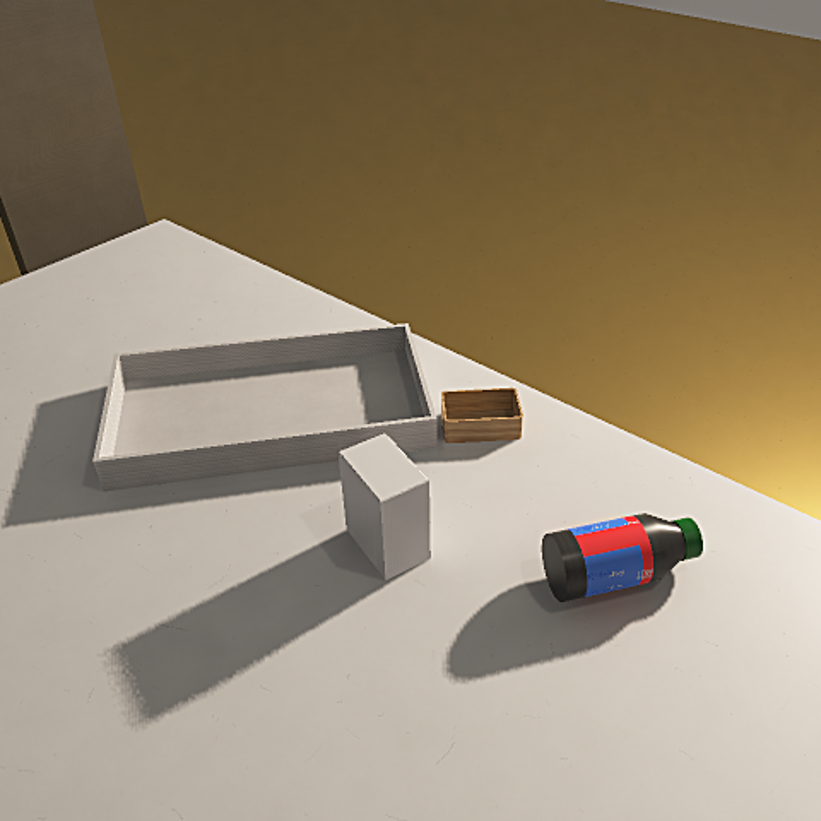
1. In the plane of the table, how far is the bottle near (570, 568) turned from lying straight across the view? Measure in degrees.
13 degrees.
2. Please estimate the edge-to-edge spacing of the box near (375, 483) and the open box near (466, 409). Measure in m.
0.094 m.
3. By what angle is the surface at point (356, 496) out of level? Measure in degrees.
90 degrees.
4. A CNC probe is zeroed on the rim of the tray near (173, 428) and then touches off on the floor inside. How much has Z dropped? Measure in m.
0.029 m.
